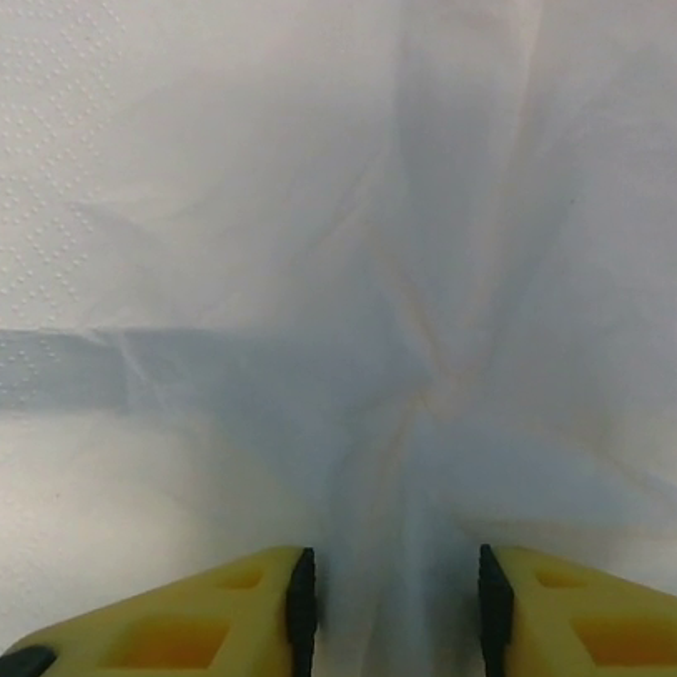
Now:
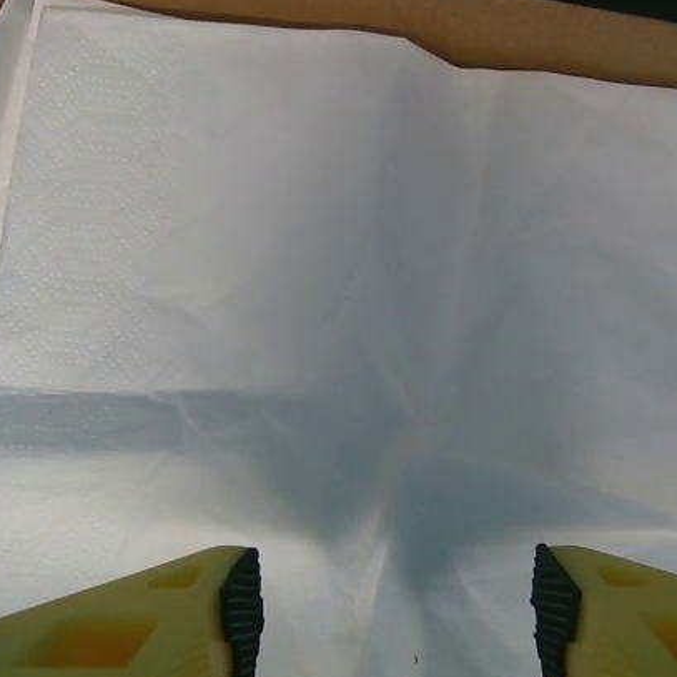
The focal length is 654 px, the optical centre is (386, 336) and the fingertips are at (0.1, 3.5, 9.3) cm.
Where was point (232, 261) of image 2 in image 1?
[197, 159]
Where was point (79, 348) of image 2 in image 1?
out of view
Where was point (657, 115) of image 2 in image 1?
out of view
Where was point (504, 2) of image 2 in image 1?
out of view
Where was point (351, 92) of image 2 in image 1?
out of view
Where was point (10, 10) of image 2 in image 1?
out of view
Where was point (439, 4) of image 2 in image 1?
out of view
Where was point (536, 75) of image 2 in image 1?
out of view
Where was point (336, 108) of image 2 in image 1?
out of view
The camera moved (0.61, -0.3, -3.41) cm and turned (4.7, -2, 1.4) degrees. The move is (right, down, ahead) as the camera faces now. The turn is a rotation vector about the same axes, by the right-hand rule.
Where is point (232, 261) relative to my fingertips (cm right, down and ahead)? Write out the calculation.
In image 1: (197, 159)
Lens distortion: small
Corrected for the turn = (197, 159) rotated by (-4.7, 2, -1.4) degrees = (221, 221)
Shift in y = 221 - 261 = -40 px
Pixels from centre = 221 - 336 = -115 px
Depth = (focal length × move down - pixels from centre × move ahead) / shift = (654 × (-0.3) - (-115) × (-3.41)) / (-40) = (-196.2 - 392.15) / (-40) = -588.35 / (-40) = 14.7 cm
Right of the camera = (x - centre x) × depth / focal length = (232 - 386) × 14.7 / 654 = -3.5 cm
Down from the camera = (y - centre y) × depth / focal length = (261 - 336) × 14.7 / 654 = -1.7 cm
From the fingertips = (right, down, depth) - fingertips = (-3.5, -1.7, 14.7) - (0.1, 3.5, 9.3) = (-3.6, -5.2, 5.4) cm
Between the fingers? no
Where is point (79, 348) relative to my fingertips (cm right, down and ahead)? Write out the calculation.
In image 1: out of view, so can't triangulate
Estimated depth ≈ 13.9 cm
Right of the camera = (x - centre x) × depth / focal length = (79 - 386) × 13.9 / 654 = -6.5 cm
Down from the camera = (y - centre y) × depth / focal length = (348 - 336) × 13.9 / 654 = 0.3 cm
From the fingertips = (right, down, depth) - fingertips = (-6.5, 0.3, 13.9) - (0.1, 3.5, 9.3) = (-6.6, -3.2, 4.6) cm
Between the fingers? no
